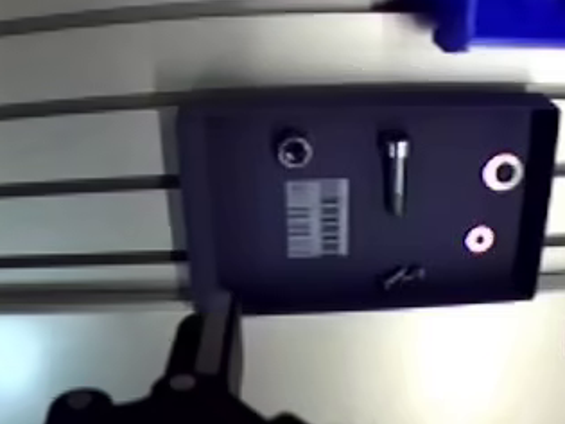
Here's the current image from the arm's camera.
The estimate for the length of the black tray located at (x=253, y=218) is 8 inches.
